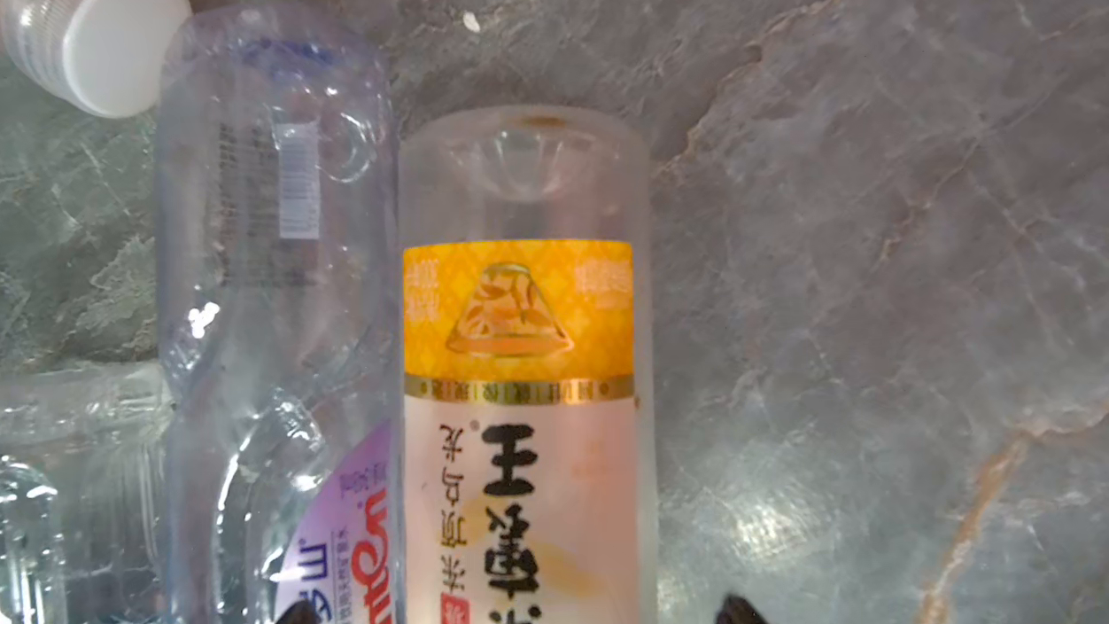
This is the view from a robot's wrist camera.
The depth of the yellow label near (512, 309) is 11.3 cm.
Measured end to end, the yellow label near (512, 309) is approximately 4.7 cm.
